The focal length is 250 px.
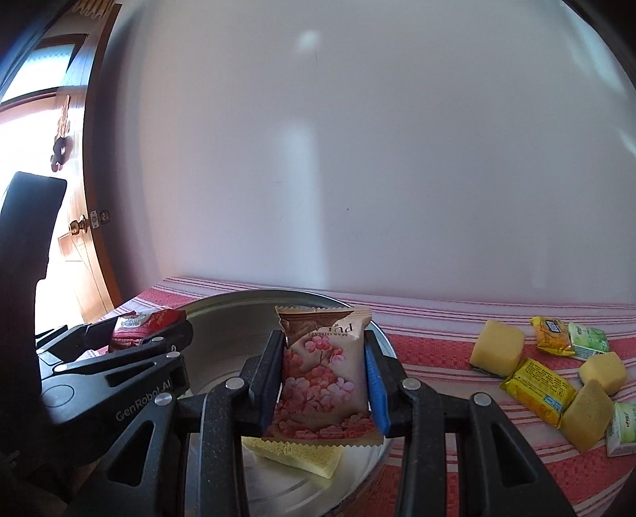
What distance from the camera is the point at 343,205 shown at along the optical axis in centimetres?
33.9

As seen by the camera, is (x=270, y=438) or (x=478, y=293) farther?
(x=478, y=293)

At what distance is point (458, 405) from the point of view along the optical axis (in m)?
0.068

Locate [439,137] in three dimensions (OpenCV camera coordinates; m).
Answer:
(0.152, -0.176, 0.262)

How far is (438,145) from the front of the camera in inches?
10.48

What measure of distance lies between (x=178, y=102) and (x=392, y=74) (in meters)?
0.401

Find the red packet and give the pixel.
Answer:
[147, 320]

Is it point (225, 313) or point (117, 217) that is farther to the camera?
point (117, 217)

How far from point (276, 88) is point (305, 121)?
79 millimetres

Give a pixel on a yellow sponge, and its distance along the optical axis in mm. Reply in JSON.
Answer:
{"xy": [294, 451], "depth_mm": 133}

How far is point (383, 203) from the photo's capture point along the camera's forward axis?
32.0cm

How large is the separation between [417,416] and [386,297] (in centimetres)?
31.7

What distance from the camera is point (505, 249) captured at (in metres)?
0.285

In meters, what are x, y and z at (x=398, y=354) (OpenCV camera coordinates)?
(0.088, 0.094, 0.266)

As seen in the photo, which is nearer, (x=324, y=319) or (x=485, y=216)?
(x=324, y=319)

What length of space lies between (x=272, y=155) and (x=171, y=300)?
0.343 m

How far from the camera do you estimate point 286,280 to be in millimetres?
416

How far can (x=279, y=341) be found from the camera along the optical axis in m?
0.109

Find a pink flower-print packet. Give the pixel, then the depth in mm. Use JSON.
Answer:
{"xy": [324, 378], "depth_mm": 99}

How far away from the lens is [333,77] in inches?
10.48
